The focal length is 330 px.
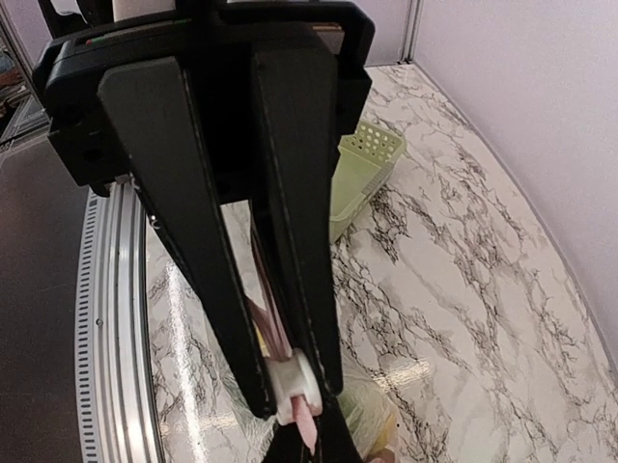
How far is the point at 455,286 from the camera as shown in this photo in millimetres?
465

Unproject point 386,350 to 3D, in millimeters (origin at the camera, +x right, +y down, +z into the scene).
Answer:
(115, 164, 420)

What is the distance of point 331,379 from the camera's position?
6.3 cm

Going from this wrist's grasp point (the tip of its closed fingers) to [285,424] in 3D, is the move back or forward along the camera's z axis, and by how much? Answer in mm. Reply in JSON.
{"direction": "back", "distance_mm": 24}

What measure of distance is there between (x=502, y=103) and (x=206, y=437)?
79.5cm

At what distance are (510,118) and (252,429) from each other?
718mm

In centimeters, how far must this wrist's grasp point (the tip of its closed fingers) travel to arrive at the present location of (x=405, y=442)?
36.2

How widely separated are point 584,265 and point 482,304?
9.50 inches

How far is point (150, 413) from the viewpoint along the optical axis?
37.3cm

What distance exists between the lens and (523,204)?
0.546 metres

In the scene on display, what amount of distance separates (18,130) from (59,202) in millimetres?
490

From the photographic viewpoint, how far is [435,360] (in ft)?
1.337

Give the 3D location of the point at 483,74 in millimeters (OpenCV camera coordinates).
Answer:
(404, -342, 610)

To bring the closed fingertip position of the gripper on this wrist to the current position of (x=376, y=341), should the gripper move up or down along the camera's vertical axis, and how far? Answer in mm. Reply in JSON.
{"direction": "down", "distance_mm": 101}

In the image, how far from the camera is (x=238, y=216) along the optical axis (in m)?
0.542

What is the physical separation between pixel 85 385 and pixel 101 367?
0.043 meters

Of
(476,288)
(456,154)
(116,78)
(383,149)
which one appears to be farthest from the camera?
(456,154)

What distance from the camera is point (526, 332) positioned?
415 mm

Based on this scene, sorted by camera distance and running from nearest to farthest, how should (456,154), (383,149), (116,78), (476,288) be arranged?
1. (116,78)
2. (476,288)
3. (383,149)
4. (456,154)

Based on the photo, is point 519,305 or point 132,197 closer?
point 519,305

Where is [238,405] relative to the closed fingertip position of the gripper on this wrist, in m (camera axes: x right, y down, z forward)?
(-0.081, 0.175, 0.288)

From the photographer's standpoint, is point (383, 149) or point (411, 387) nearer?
point (411, 387)

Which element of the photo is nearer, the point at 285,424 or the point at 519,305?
the point at 285,424

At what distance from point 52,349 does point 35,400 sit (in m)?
0.095

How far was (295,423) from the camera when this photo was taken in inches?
2.69

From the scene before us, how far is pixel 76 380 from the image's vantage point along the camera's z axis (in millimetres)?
390

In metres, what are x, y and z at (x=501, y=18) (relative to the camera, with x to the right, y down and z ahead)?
(0.405, -0.424, 0.494)
